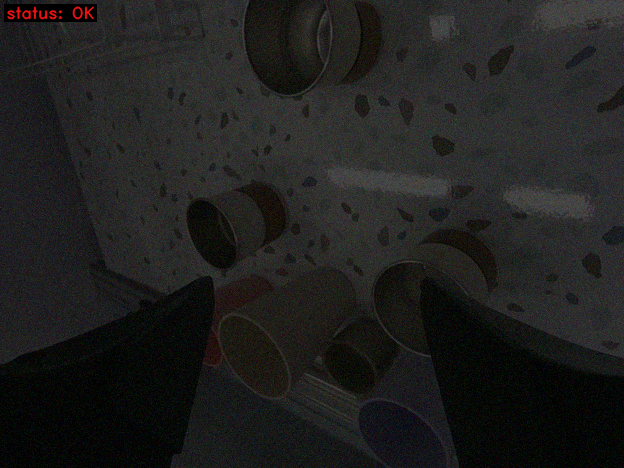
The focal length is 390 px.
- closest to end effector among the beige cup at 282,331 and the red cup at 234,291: beige cup
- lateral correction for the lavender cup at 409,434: right
